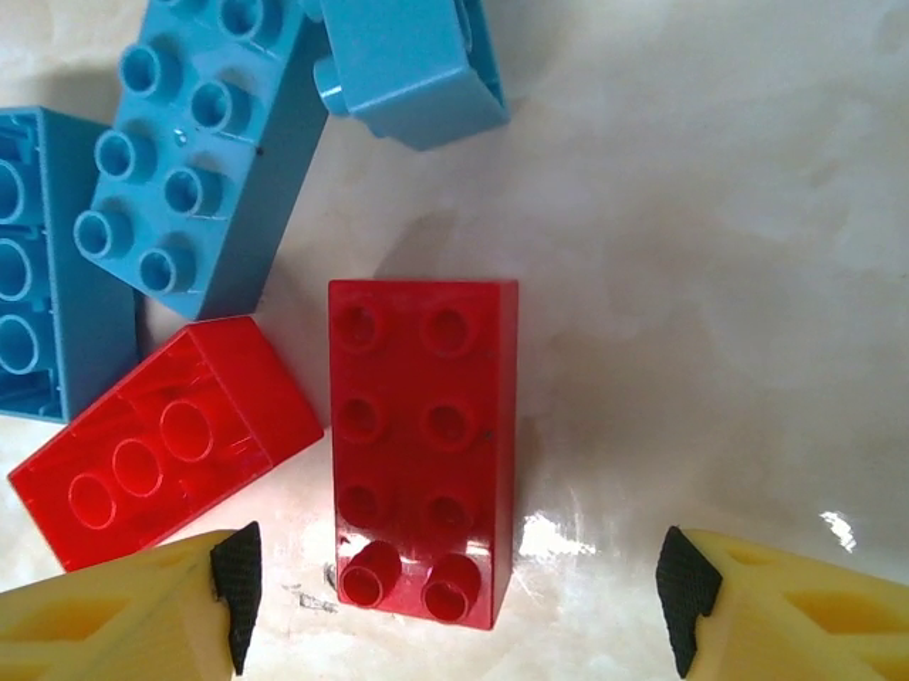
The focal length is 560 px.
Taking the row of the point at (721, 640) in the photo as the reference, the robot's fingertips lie above it.
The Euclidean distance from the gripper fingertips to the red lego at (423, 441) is 2.0 cm.
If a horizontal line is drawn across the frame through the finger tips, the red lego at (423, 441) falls above it.
